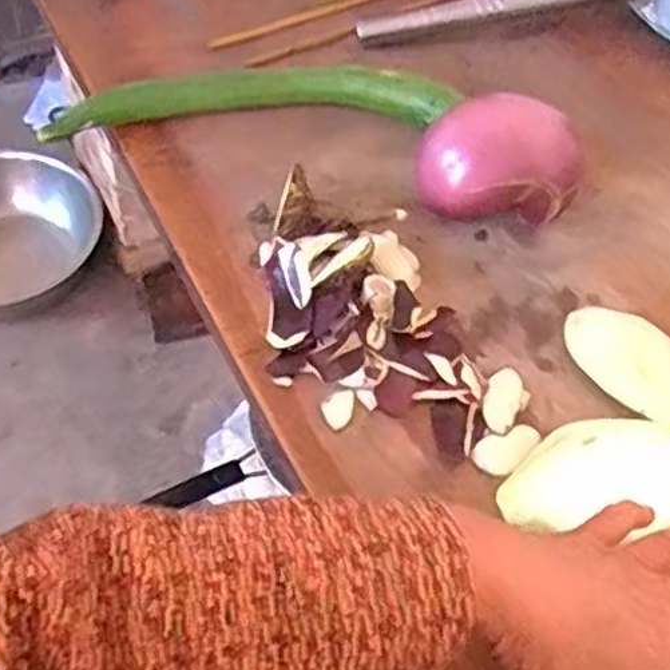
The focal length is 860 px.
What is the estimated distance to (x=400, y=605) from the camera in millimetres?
328

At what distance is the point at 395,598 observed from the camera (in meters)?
0.328

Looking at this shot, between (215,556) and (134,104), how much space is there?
0.420 metres

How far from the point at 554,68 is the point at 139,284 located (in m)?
0.765

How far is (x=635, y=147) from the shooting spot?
2.085 ft

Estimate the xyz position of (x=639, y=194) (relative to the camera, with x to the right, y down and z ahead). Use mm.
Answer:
(217, -100, 612)

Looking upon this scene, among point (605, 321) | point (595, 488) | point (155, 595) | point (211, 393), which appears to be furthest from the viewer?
point (211, 393)

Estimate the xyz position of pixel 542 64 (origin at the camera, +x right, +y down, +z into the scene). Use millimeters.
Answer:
(180, -234, 737)

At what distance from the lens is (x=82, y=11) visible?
2.450ft

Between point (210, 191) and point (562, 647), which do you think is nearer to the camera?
point (562, 647)

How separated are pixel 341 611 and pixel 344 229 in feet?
1.039

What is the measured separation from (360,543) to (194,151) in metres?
0.392

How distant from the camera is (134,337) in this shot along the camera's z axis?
1261mm

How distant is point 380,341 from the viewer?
53.0cm

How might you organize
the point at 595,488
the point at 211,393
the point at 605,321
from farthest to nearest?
the point at 211,393, the point at 605,321, the point at 595,488

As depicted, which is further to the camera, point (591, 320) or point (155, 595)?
point (591, 320)

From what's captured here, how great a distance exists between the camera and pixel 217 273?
56.8cm

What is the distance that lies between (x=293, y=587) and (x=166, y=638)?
49mm

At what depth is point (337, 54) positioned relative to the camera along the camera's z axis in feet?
2.373

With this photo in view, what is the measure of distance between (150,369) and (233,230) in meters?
0.678

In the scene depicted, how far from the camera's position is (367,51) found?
725 mm

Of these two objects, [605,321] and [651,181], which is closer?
[605,321]

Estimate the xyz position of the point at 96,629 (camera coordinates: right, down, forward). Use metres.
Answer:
(-0.086, 0.106, 0.313)
